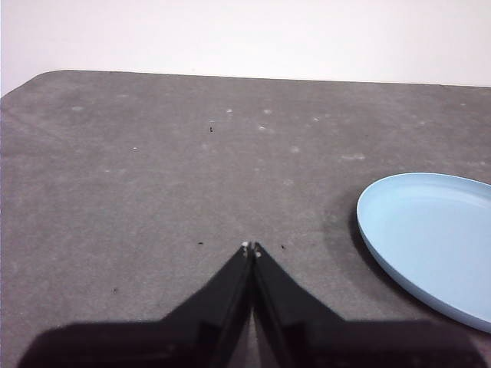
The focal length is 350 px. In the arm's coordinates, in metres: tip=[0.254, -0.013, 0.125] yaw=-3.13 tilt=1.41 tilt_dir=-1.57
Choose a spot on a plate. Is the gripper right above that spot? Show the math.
Plate: pixel (430, 238)
Going straight down, the gripper lands: below the image
Gap right in the image ≈ 0.176 m
Gap up in the image ≈ 0.159 m
Image right, in the arm's axes = (cos(yaw), sin(yaw)) = (cos(-3.13), sin(-3.13)) = (-1.000, -0.012)
Image up, in the arm's axes = (-sin(yaw), cos(yaw)) = (0.012, -1.000)
Move = gap right × image right + gap up × image up = 0.176 × (-1.000, -0.012) + 0.159 × (0.012, -1.000) = (-0.174, -0.161) m
Target = tip + move = (0.254, -0.013) + (-0.174, -0.161) = (0.080, -0.174) m
Distance to move = √((-0.174)² + (-0.161)²) = 0.237 m
Lined up (within 0.02 m)? 0.237 ≥ 0.02, so no
